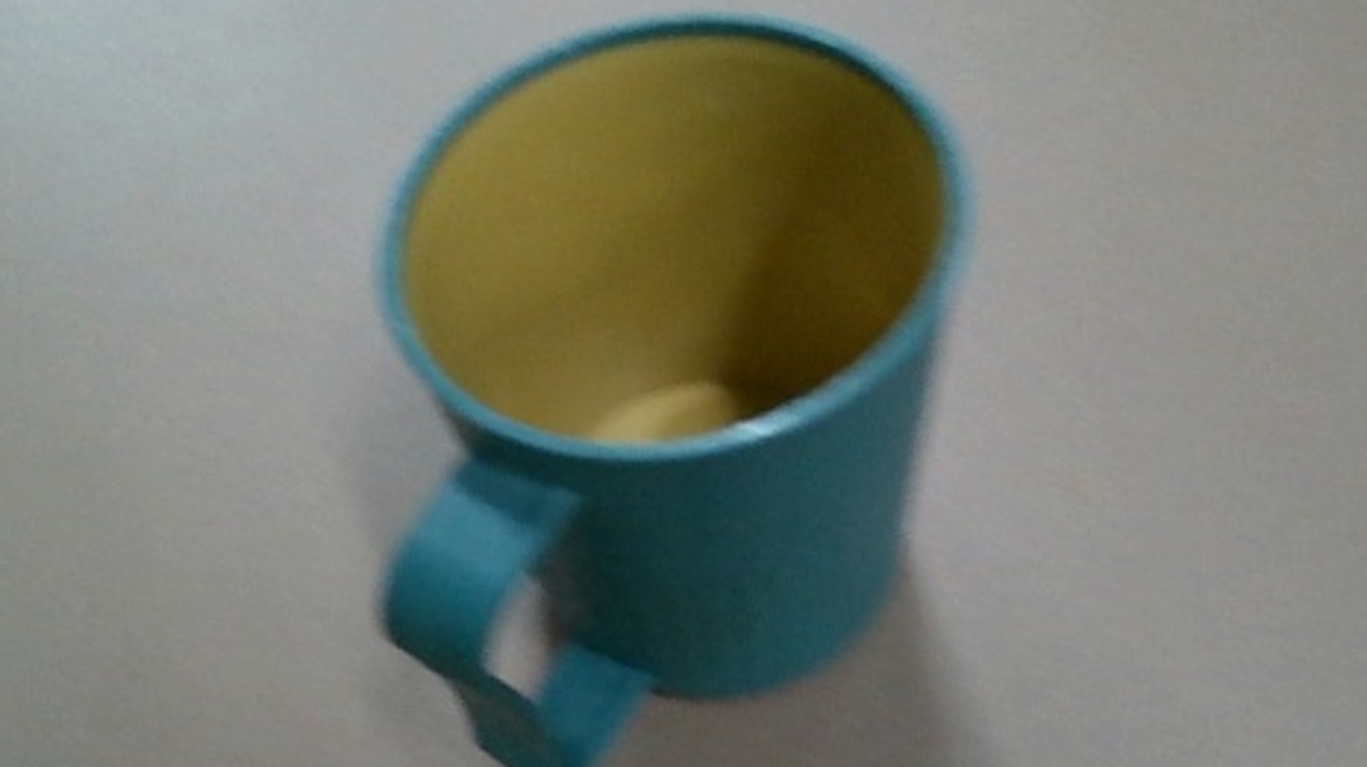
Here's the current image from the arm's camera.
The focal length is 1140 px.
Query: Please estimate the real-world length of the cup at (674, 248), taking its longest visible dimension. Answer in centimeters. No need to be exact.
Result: 12
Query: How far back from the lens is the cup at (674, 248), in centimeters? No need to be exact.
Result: 22
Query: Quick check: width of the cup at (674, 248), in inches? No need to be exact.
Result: 3
